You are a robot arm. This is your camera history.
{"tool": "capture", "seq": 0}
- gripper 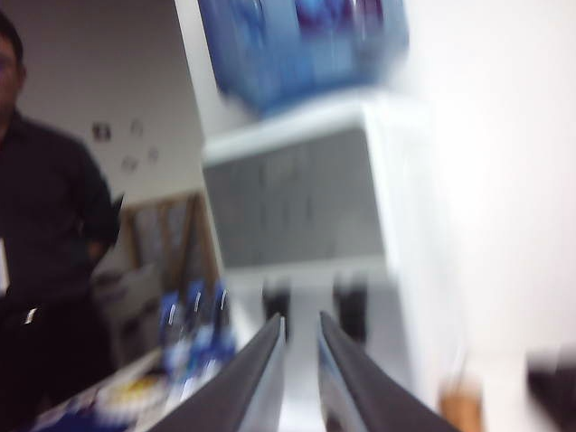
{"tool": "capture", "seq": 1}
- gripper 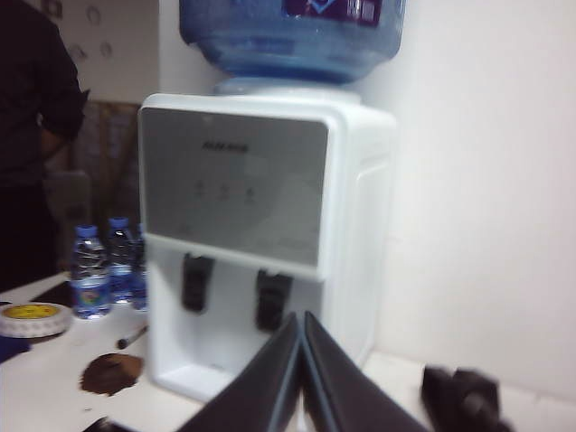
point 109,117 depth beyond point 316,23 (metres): 1.73
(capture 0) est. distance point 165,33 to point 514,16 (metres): 2.44
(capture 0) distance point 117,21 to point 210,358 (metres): 2.32
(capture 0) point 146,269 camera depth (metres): 2.09
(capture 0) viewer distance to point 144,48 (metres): 2.52
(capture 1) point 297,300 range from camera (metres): 0.45
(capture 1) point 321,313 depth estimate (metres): 0.42
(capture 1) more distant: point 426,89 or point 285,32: point 426,89
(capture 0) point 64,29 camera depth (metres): 2.31
